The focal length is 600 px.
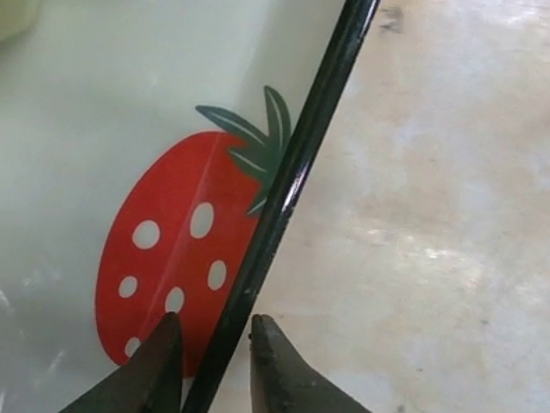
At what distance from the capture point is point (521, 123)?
0.506ft

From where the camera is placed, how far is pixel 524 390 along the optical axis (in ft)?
0.523

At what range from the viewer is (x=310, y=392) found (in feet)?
0.309

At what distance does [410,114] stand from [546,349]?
70 millimetres

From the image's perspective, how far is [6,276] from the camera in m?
0.154

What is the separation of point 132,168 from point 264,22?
4.8 cm

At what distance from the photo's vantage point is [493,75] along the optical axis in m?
0.153

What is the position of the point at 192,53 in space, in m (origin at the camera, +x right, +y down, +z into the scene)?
(-0.021, -0.037, 0.148)

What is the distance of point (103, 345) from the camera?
0.155 metres

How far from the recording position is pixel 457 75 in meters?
0.153

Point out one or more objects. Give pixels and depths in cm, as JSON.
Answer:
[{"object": "tray", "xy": [35, 156], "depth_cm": 15.1}]

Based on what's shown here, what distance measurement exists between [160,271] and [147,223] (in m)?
0.013

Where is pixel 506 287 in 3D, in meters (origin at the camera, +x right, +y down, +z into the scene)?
(0.058, 0.021, 0.157)

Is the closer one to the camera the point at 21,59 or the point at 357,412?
the point at 357,412

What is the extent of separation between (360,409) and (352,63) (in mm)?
90

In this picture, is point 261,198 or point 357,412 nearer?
point 357,412

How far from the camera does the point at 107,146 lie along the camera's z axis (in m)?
0.150
